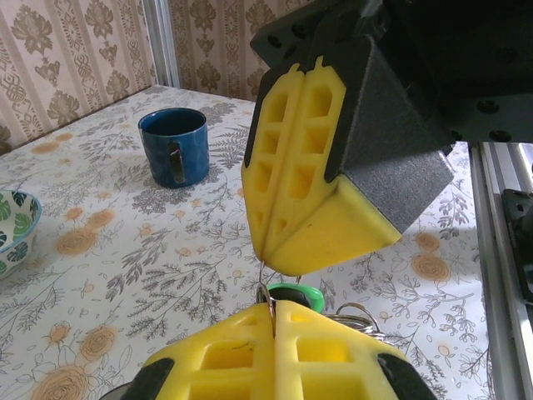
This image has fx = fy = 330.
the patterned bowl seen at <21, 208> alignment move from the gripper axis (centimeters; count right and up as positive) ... (-27.8, -9.2)
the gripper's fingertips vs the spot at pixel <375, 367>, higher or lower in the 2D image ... higher
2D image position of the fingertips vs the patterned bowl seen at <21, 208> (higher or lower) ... lower
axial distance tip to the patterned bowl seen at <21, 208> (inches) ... 9.7
